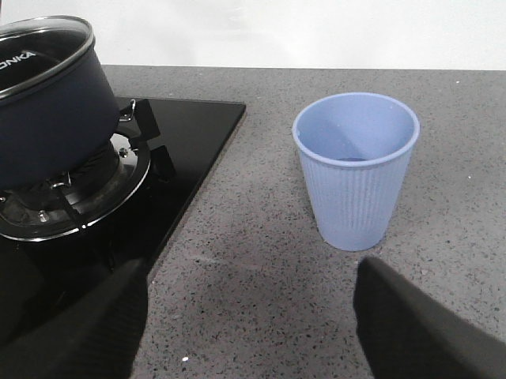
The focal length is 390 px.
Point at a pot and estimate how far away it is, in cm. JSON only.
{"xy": [58, 106], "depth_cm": 31.5}
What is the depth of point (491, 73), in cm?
46.8
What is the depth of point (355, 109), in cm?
29.6
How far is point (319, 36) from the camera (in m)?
0.52
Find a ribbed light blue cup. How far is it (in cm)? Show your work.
Location: (356, 137)
Edges: (321, 234), (368, 93)
Apparent size = sqrt((368 - 321)^2 + (234 - 93)^2) = 149 px
Physical size ≈ 11.8 cm
Distance = focal length * physical size / apparent size = 390 * 11.8 / 149 = 30.9 cm
